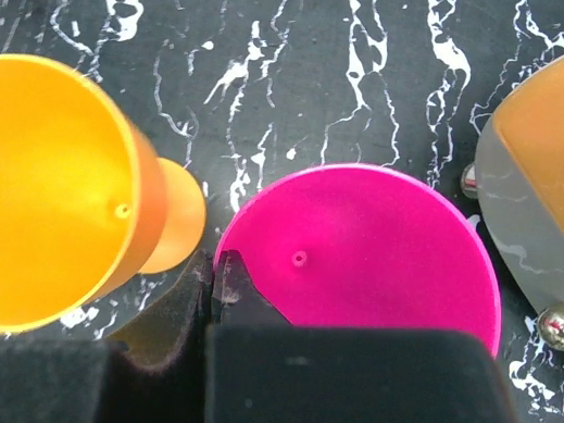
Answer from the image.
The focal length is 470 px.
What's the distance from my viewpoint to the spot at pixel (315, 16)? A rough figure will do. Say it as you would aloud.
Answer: twelve inches
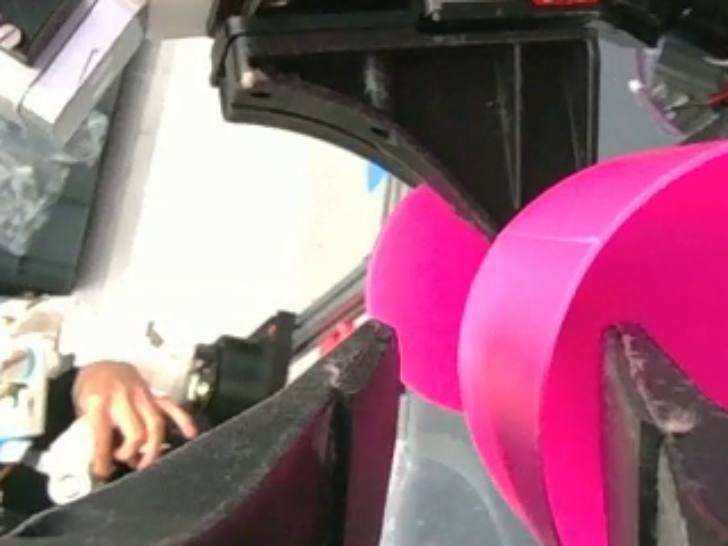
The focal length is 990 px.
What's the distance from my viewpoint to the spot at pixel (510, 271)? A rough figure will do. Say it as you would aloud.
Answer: seven inches
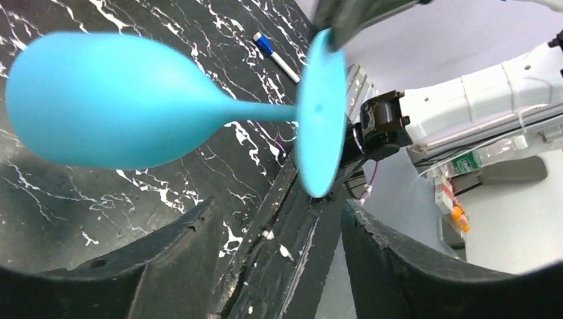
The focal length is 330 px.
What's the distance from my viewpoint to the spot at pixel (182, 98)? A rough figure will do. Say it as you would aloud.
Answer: six inches
